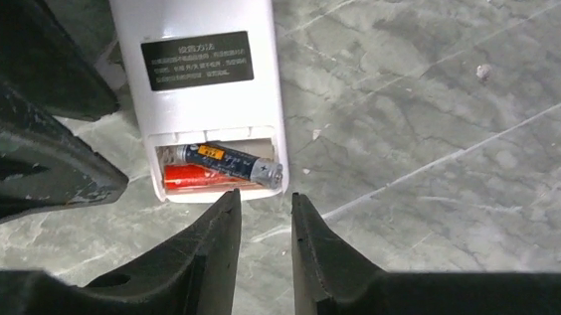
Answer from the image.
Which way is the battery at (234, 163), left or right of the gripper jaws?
Confirmed: left.
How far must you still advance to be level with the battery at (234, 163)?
2 centimetres.
